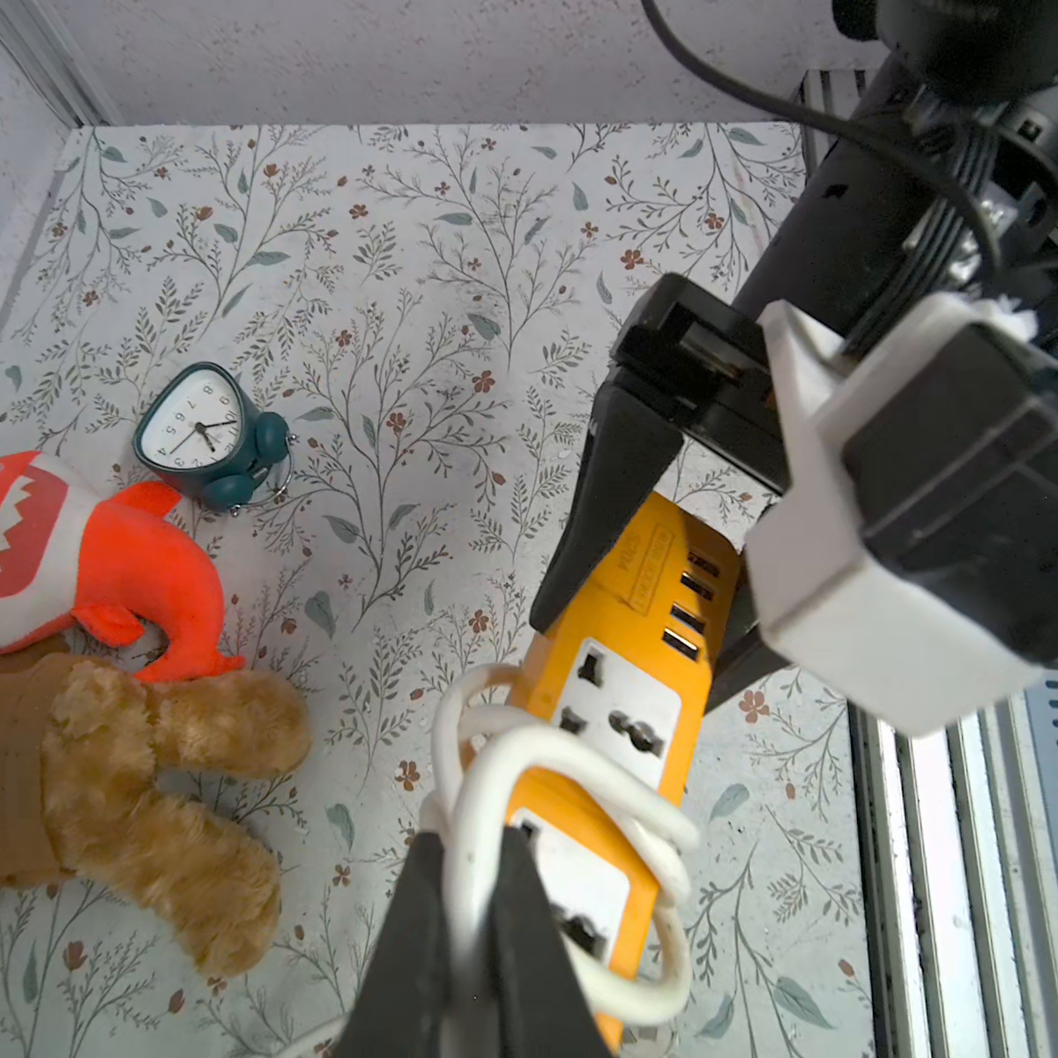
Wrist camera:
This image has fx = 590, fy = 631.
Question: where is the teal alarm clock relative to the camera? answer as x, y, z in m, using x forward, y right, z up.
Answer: 0.424, -0.195, 0.053

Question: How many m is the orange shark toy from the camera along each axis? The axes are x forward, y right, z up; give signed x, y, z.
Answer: 0.361, -0.269, -0.019

